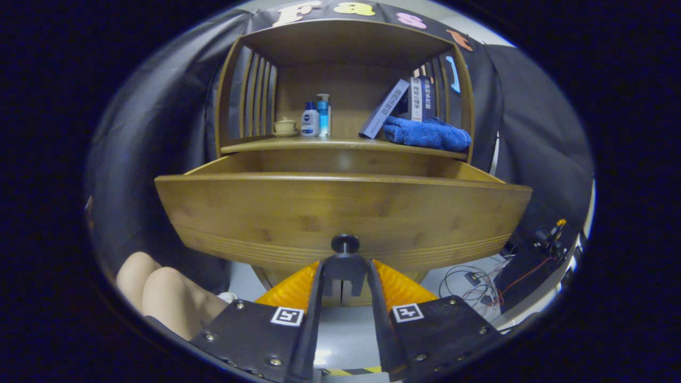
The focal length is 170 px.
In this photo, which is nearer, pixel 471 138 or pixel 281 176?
pixel 281 176

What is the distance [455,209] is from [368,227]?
9.8 centimetres

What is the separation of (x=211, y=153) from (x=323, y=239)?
793 millimetres

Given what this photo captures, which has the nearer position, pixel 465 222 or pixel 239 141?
pixel 465 222

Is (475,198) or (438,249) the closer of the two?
(475,198)

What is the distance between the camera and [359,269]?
0.131 m

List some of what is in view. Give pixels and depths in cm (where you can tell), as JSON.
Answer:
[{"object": "taller blue bottle", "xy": [323, 115], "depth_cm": 53.3}, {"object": "wooden cabinet", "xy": [345, 48]}, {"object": "table", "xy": [318, 143], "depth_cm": 30.9}, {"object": "small dark round knob", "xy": [345, 243], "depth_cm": 16.8}, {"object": "folded blue towel", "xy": [428, 134], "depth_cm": 28.8}, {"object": "small pale lidded cup", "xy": [285, 126], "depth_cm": 51.6}]

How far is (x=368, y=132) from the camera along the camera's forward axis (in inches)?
18.40

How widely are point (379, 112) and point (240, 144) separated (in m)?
0.379

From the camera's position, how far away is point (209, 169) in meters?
0.240

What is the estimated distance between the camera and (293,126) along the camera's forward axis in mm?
539

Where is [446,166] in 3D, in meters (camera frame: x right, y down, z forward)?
(0.244, -0.087, 0.358)

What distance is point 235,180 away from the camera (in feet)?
0.480

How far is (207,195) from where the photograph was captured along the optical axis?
156 mm

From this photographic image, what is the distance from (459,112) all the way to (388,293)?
94.6cm

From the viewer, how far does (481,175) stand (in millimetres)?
230

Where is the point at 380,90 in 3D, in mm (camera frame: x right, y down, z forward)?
(141, -481, 540)

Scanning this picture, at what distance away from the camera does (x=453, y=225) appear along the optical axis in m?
0.169
